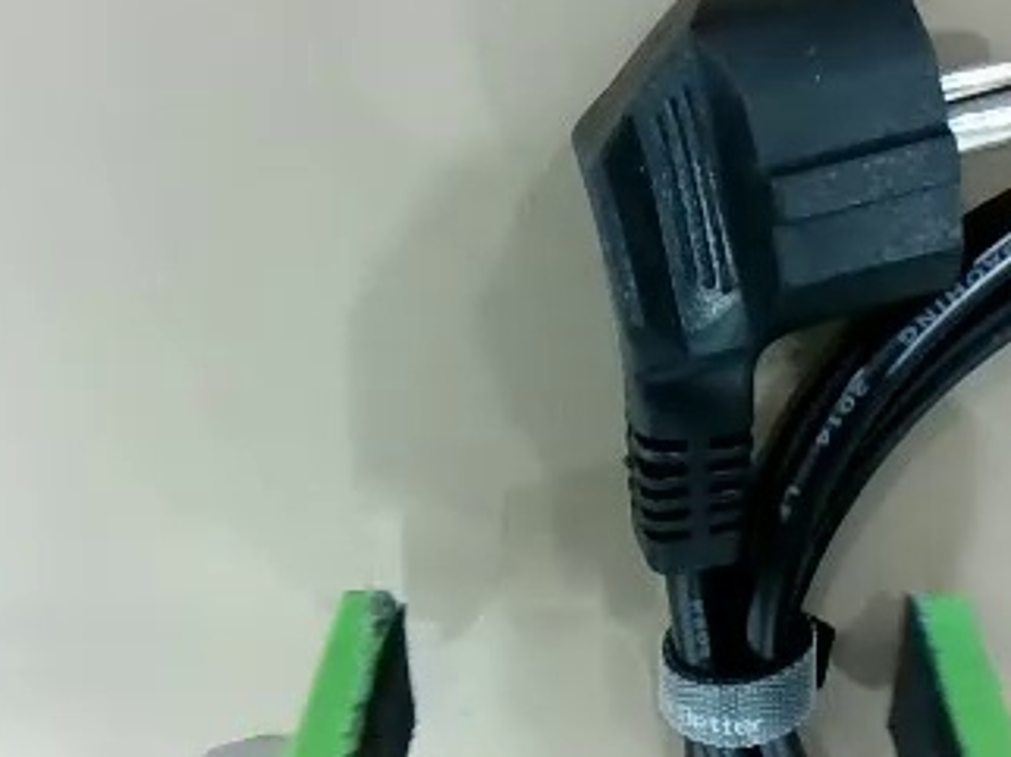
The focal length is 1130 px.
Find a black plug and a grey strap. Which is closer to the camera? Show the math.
Black plug: pixel (783, 202), depth ≈ 10.3 cm
Grey strap: pixel (726, 695), depth ≈ 13.6 cm
Depths: 10.3 < 13.6
Closer to the camera: black plug
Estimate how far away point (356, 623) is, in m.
0.13
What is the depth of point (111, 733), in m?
0.18
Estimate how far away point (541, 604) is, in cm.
15.7
